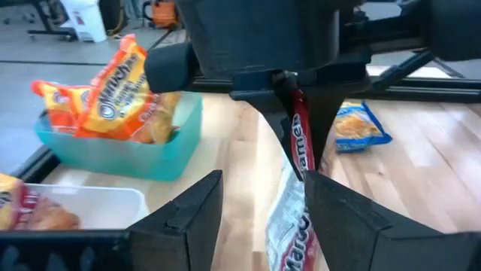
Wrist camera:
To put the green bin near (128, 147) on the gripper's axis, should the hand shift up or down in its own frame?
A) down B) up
A) down
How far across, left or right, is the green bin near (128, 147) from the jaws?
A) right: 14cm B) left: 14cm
B) left: 14cm
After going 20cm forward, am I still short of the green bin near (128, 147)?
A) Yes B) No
B) No
